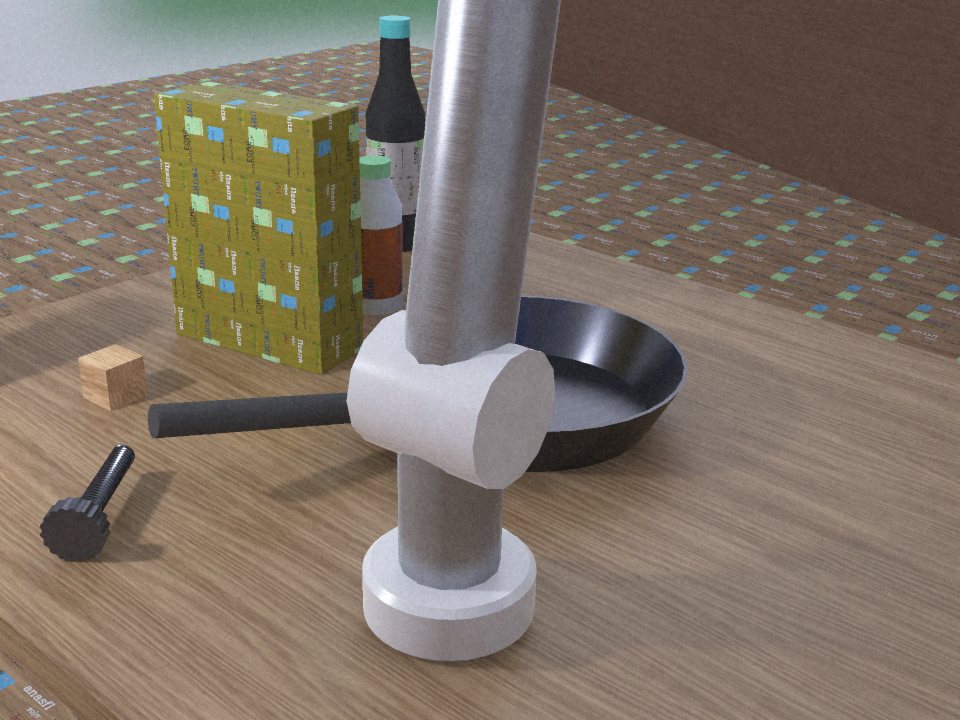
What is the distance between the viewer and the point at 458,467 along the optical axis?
577 mm

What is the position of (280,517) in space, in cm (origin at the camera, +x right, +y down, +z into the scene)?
(-12.9, 10.2, 75.2)

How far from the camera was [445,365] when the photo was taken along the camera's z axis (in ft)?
1.891

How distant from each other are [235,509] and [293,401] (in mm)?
80

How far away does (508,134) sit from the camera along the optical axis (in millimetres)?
545

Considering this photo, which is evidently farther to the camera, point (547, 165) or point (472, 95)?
point (547, 165)

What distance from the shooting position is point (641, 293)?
1.120 meters

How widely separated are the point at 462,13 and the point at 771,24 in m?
4.359

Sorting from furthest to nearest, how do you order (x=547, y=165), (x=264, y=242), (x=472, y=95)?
(x=547, y=165) > (x=264, y=242) > (x=472, y=95)

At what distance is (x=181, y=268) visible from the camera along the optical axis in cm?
97.5

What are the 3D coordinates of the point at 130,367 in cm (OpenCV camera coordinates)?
(-26.4, 0.6, 88.2)

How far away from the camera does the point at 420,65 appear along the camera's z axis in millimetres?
6438

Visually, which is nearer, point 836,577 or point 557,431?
point 836,577

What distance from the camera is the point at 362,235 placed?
1.027 metres

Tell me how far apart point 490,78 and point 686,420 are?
421 mm

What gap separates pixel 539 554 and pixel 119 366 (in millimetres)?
361

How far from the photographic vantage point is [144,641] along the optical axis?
0.638 meters
